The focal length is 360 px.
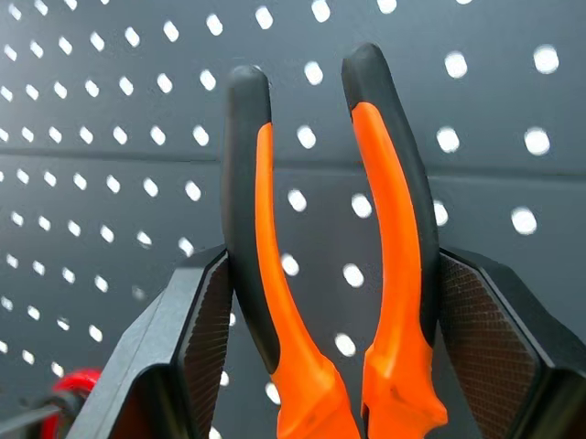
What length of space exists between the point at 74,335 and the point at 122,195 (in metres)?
0.072

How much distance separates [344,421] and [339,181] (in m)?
0.078

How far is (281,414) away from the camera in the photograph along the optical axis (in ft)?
0.263

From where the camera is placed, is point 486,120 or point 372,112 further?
point 486,120

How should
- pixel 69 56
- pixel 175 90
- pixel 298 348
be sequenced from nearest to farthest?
1. pixel 298 348
2. pixel 175 90
3. pixel 69 56

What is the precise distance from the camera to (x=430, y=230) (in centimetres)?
8.3

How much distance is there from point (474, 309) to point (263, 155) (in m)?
0.056

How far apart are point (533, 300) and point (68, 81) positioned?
210mm

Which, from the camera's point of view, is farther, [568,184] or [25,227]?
[25,227]

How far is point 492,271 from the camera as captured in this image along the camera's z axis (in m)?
0.074

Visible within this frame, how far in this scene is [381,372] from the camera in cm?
7.7

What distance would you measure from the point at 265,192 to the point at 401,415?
5.7 centimetres

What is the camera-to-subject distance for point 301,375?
0.078 metres

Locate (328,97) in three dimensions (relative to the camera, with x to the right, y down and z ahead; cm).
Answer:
(1.5, -4.5, 13.3)

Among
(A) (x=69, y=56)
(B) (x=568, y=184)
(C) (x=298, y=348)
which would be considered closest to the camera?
(C) (x=298, y=348)

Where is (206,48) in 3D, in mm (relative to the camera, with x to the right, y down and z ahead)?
(-34, -72, 151)

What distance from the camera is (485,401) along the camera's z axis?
7.0 cm

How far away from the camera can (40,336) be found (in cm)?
18.1

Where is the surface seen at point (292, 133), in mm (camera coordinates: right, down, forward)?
(2, -33, 137)

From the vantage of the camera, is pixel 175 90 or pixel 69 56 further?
pixel 69 56

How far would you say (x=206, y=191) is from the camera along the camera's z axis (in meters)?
0.149

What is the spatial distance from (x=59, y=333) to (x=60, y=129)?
0.102m

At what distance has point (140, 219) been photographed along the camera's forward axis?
16.0 cm
